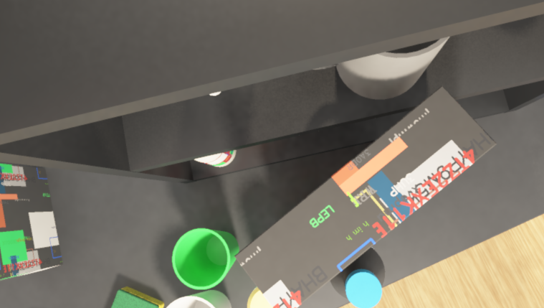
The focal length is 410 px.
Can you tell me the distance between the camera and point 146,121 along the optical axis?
0.41 meters

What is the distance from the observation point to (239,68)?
0.663 feet

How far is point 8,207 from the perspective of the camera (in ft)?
1.83

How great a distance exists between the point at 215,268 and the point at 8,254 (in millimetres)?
264

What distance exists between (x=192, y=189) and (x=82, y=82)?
41.4 centimetres

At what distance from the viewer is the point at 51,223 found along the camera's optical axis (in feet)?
2.07

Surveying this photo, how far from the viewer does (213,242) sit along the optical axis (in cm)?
60.0

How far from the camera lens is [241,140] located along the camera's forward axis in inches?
15.65

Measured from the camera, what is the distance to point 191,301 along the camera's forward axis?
22.43 inches

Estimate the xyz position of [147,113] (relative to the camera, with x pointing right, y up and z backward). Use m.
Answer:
(-0.126, 0.040, -0.414)

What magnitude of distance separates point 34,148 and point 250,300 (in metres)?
0.28

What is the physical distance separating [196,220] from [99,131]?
10.75 inches

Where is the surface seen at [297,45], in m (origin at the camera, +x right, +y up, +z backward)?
(0.012, 0.053, -0.199)

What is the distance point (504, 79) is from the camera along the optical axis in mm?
370

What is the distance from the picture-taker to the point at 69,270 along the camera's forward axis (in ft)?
2.06

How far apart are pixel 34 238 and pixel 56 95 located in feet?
1.51

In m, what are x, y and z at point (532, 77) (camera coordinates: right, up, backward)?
(0.236, 0.069, -0.367)

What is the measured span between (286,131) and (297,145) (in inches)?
7.65
